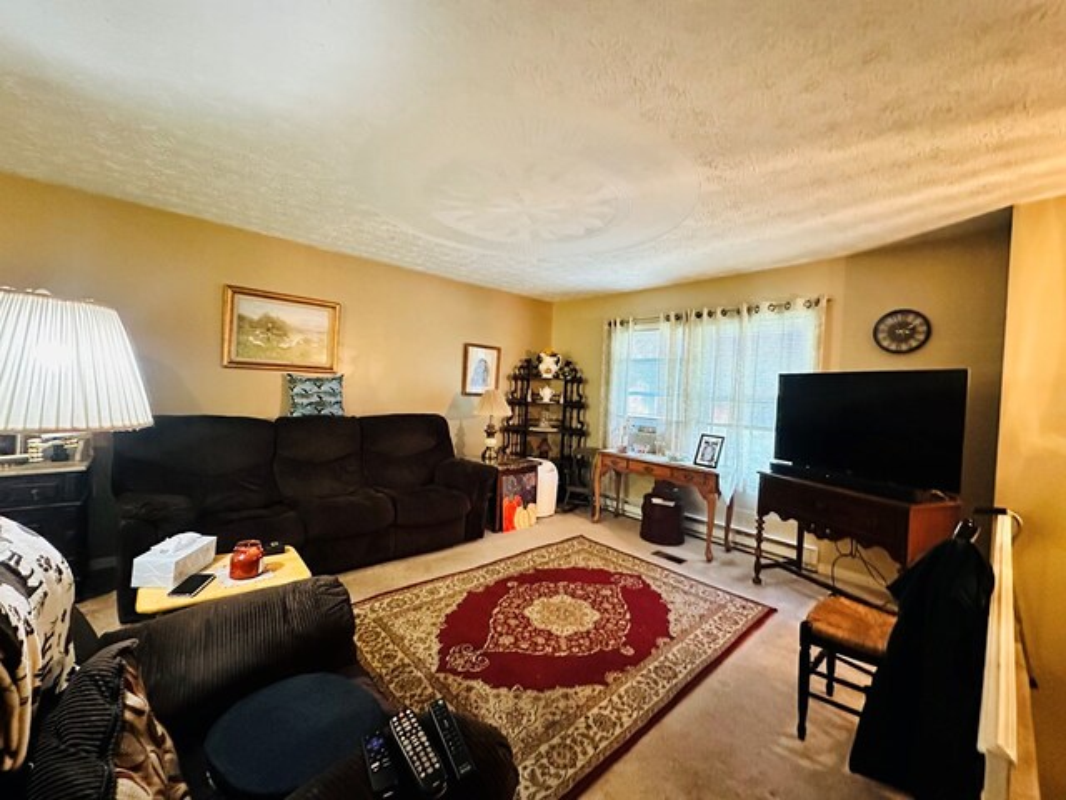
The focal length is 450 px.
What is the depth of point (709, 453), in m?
3.83
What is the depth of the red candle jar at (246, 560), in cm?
175.6
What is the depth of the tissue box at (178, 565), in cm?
166.2
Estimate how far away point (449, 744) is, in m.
0.87
